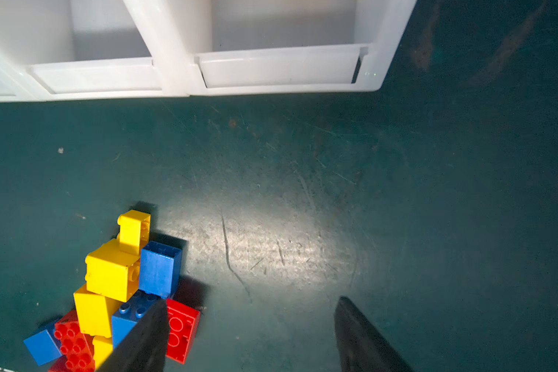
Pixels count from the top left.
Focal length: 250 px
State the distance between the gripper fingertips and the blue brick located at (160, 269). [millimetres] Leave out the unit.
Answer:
143
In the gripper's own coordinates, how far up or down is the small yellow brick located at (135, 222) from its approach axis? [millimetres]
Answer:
41 down
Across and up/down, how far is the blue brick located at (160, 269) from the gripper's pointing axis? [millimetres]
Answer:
72 left, 77 down
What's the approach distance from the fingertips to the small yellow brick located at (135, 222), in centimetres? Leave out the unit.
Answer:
11.1
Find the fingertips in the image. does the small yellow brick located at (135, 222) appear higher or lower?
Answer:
higher
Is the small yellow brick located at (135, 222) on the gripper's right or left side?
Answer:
left
